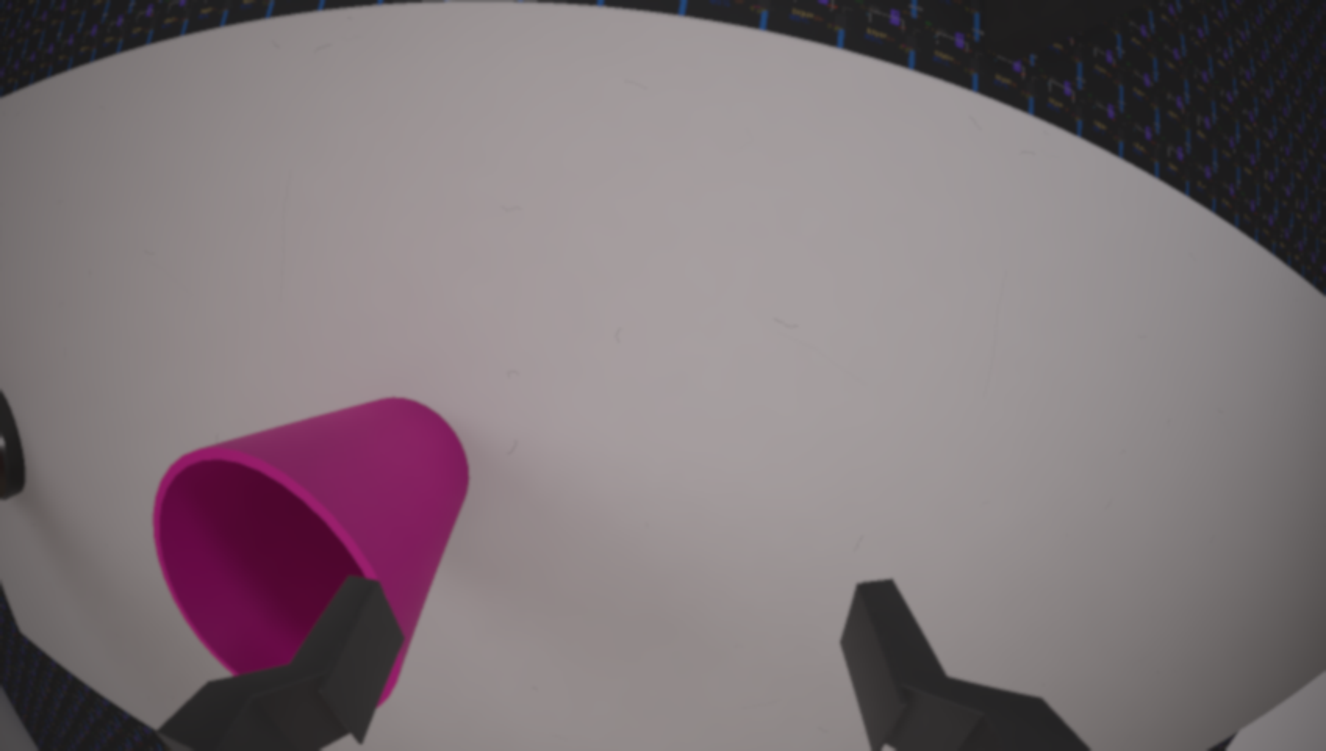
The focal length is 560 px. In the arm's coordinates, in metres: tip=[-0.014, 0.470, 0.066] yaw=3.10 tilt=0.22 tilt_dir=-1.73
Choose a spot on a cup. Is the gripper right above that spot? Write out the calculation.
Cup: at (282, 551)
Going straight down, the gripper lands at: (630, 425)
Gap right in the image ≈ -0.127 m
Gap up in the image ≈ -0.030 m
Image right, in the arm's axes = (cos(yaw), sin(yaw)) = (cos(3.10), sin(3.10)) = (-0.999, 0.042)
Image up, in the arm's axes = (-sin(yaw), cos(yaw)) = (-0.042, -0.999)
Move = gap right · image right + gap up · image up = -0.127 · (-0.999, 0.042) + (-0.030) · (-0.042, -0.999) = (0.128, 0.025) m
Goal = tip + move = (-0.014, 0.470) + (0.128, 0.025) = (0.114, 0.495) m
Distance to move = √(0.128² + 0.025²) = 0.130 m
Lined up (within 0.02 m)? 0.130 ≥ 0.02, so no
